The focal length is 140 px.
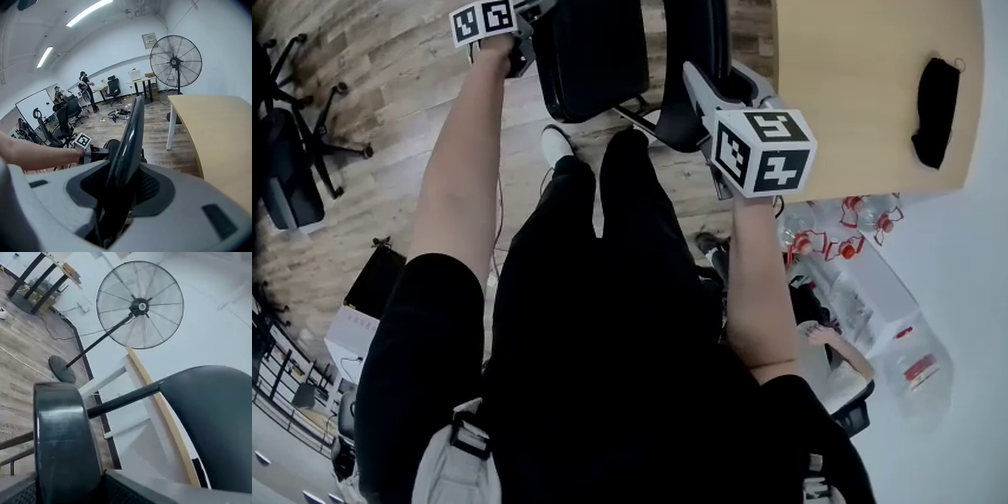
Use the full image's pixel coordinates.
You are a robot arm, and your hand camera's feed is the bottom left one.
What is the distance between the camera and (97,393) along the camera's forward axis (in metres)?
2.01

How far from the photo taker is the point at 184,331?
6.347 ft

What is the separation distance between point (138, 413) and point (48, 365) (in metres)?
1.15

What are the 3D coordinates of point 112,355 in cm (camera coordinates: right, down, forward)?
(-20.1, -35.8, 225.3)

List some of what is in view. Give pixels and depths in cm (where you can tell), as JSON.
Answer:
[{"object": "backrest", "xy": [234, 428]}, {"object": "pedestal fan", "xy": [141, 306], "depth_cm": 126.5}]

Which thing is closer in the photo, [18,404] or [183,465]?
[183,465]

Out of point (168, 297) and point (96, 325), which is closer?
point (168, 297)

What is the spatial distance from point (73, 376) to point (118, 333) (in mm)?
756

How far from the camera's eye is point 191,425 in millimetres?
246

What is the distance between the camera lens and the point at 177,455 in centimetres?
44.9

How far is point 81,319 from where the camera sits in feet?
10.19

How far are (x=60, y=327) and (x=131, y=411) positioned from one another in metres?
2.03

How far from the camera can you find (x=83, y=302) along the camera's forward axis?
2875 mm

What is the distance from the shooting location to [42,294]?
2.16 metres

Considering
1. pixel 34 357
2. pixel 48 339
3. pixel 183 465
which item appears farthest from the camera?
pixel 48 339

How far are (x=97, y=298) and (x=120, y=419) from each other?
1318mm

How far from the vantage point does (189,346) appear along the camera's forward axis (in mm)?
1816

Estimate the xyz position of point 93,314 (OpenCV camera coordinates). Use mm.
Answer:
(-644, -1412, 3000)
